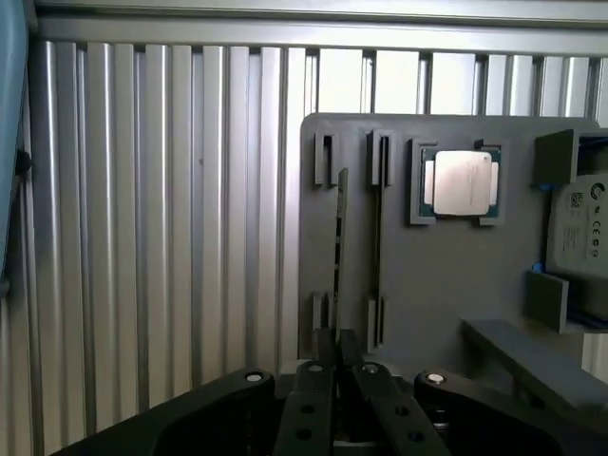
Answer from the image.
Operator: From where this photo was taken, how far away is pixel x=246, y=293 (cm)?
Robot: 27.1 cm
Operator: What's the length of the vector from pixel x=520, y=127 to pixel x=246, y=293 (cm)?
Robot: 22.3 cm
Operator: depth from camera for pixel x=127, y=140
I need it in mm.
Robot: 263 mm
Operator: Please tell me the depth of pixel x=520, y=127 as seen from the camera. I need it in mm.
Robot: 255 mm
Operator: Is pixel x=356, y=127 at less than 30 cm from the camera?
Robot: yes
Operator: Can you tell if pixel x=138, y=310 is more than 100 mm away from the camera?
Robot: yes
